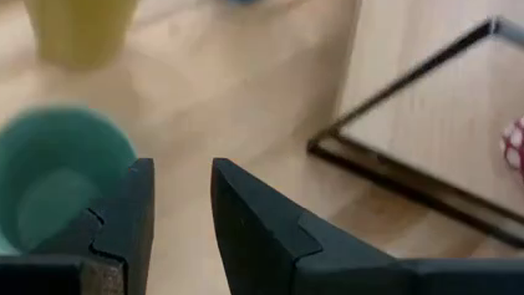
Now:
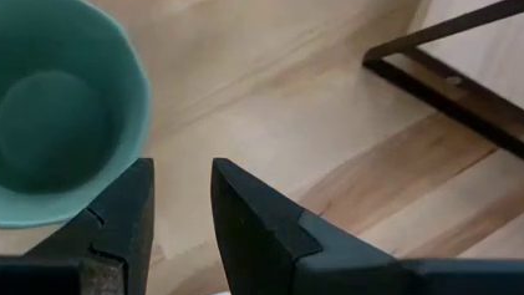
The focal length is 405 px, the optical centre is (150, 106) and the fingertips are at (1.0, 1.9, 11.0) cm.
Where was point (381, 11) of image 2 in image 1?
[311, 112]
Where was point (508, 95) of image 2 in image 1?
[418, 161]
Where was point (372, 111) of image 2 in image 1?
[322, 187]
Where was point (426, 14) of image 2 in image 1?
[341, 102]
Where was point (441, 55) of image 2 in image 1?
[360, 135]
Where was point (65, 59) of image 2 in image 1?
[77, 161]
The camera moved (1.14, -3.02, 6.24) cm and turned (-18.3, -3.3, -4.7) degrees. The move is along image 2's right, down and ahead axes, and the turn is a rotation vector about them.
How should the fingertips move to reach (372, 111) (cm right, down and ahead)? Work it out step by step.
In image 1: (322, 187)
Lens distortion: small
Without the rotation = (322, 187) rotated by (18.3, 3.3, 4.7) degrees = (345, 72)
Parallax in y = 72 − 111 = -39 px
Pixels from centre = 72 − 106 = -34 px
Depth = (focal length × move down − pixels from centre × move ahead) / parallax = (405 × (-3.02) − (-34) × 6.24) / (-39) = (-1223.1 − (-212.16)) / (-39) = -1010.94 / (-39) = 25.9 cm
Right of the camera = (x − centre x) × depth / focal length = (372 − 150) × 25.9 / 405 = 14.2 cm
Down from the camera = (y − centre y) × depth / focal length = (111 − 106) × 25.9 / 405 = 0.3 cm
Offset = (right, down, depth) − fingertips = (14.2, 0.3, 25.9) − (1.0, 1.9, 11.0) = (13.2, -1.6, 14.9) cm
Between the fingers? no
